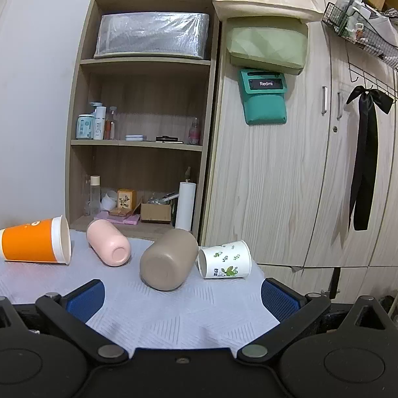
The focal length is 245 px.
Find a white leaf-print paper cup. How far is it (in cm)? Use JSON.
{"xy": [224, 264], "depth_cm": 40.1}
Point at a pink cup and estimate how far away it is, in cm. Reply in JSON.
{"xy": [108, 246], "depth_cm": 40.5}
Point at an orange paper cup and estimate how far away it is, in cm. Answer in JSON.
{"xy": [33, 240], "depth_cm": 35.6}
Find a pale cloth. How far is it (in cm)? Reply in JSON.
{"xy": [185, 309], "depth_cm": 32.9}
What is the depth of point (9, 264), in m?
0.357
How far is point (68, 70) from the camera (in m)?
0.968
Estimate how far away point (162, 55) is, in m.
0.650
